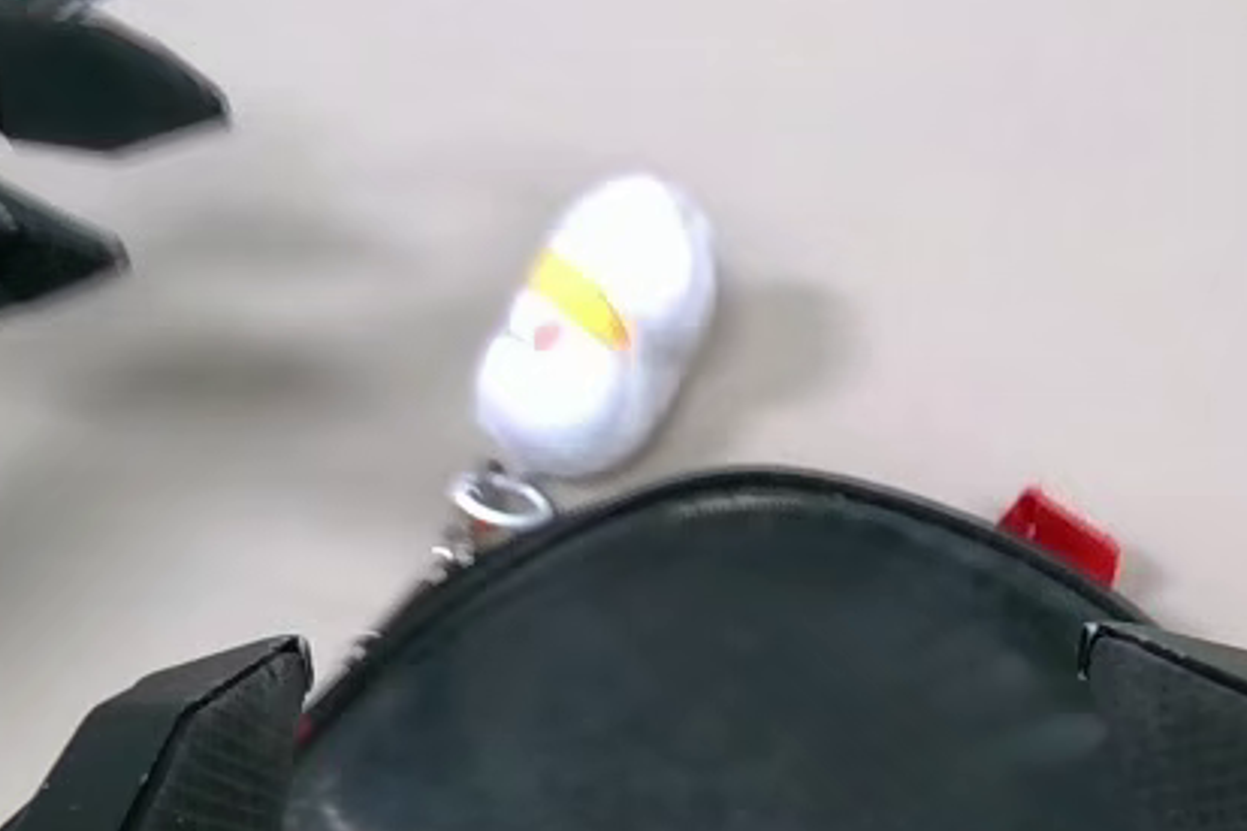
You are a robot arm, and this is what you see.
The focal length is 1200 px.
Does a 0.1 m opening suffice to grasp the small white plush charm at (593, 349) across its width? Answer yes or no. Yes
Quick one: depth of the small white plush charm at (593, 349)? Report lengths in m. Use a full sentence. The small white plush charm at (593, 349) sits 0.282 m from the camera.
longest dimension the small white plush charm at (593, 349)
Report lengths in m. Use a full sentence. The actual length of the small white plush charm at (593, 349) is close to 0.081 m.
